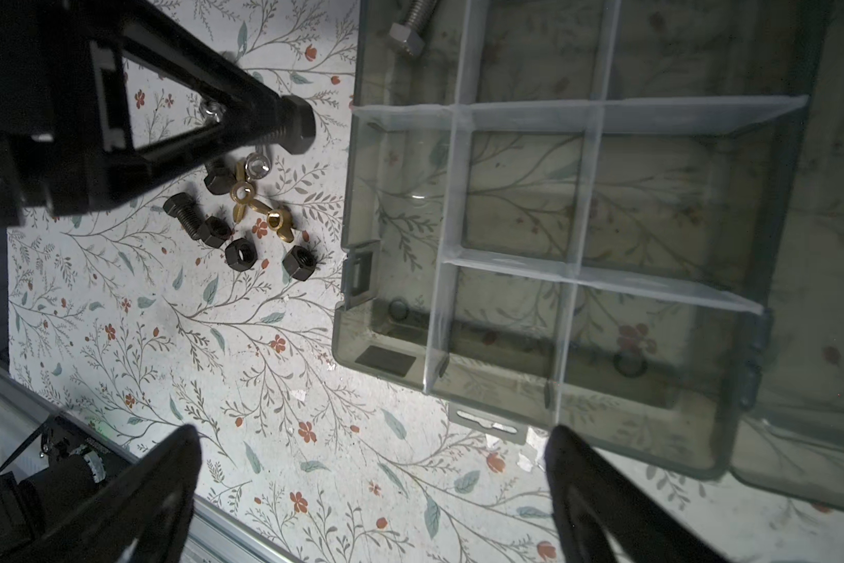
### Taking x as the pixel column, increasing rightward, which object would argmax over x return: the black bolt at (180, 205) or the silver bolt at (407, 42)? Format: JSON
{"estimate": "the silver bolt"}

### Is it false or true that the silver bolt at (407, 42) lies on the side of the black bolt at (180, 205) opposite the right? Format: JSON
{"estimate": "false"}

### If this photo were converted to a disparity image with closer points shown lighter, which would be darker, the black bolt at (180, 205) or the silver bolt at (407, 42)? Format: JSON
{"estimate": "the black bolt"}

